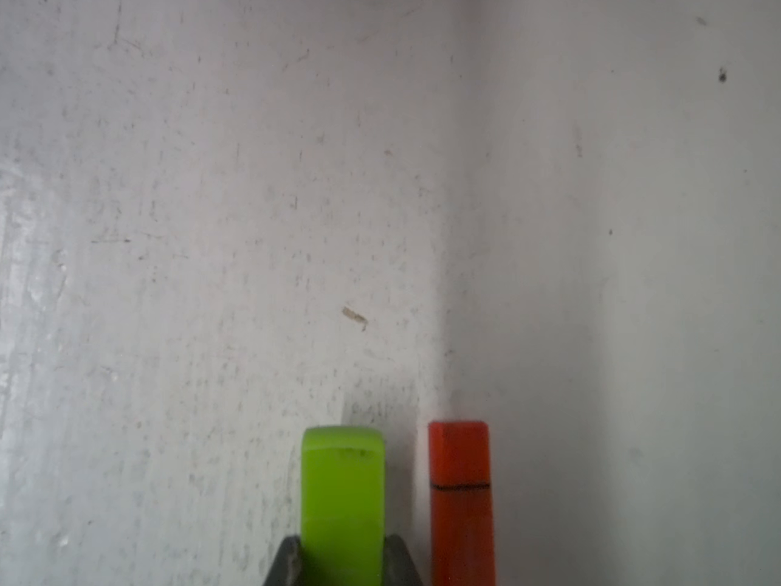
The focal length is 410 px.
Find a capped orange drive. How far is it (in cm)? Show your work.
Position in the image: (462, 532)
Endpoints: (431, 534), (494, 532)
Size in the image = sqrt((494 - 431)^2 + (534 - 532)^2) = 63 px
Real size: about 1.8 cm
Distance from the camera = focal length * real size / size in the image = 410 * 1.8 / 63 = 11.7 cm
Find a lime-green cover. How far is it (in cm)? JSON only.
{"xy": [344, 532], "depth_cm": 8.9}
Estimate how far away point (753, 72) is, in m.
0.180
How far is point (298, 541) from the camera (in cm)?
9.1
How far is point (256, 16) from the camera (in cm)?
12.8
